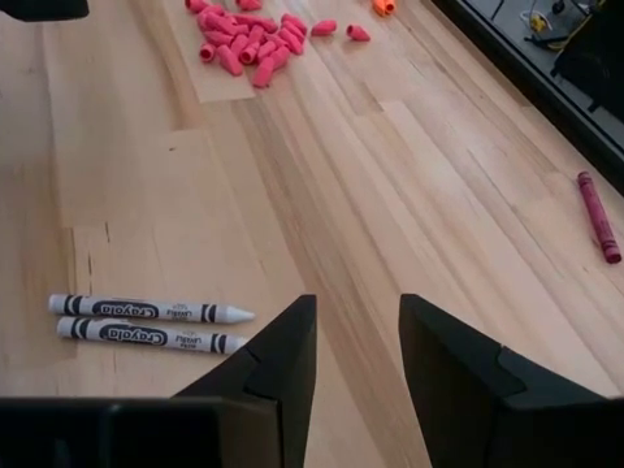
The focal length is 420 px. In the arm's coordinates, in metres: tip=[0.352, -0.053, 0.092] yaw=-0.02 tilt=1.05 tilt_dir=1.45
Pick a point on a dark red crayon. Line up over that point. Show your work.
Dark red crayon: at (606, 239)
Going straight down, the gripper lands at: (305, 418)
Error right in the picture ≈ 0.206 m
Error up in the picture ≈ 0.127 m
Picture right, in the arm's axes = (cos(yaw), sin(yaw)) = (cos(-0.02), sin(-0.02)) = (1.000, -0.020)
Picture up, in the arm's axes = (-sin(yaw), cos(yaw)) = (0.020, 1.000)
Move = error right × picture right + error up × picture up = 0.206 × (1.000, -0.020) + 0.127 × (0.020, 1.000) = (0.209, 0.123) m
Goal = tip + move = (0.352, -0.053) + (0.209, 0.123) = (0.561, 0.070) m
Distance to move = √(0.209² + 0.123²) = 0.243 m
Already lined up (within 0.02 m)? 0.243 ≥ 0.02, so no
